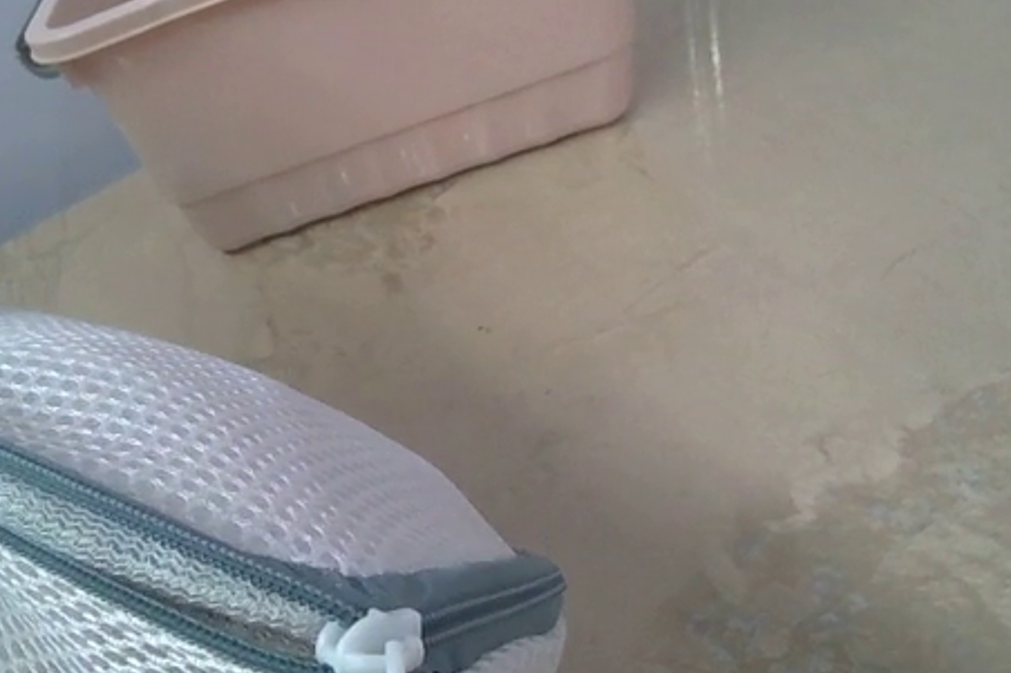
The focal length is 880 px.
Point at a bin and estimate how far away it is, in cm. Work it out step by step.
Pixel: (303, 59)
Edge pixels: (63, 73), (631, 73)
Span in the image = 631 - 63 = 568 px
Physical span ~ 27.2 cm
Distance = focal length * physical span / span in the image = 880 * 27.2 / 568 = 42.1 cm
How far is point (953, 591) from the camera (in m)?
0.250
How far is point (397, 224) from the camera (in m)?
0.463
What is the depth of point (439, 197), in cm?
46.8
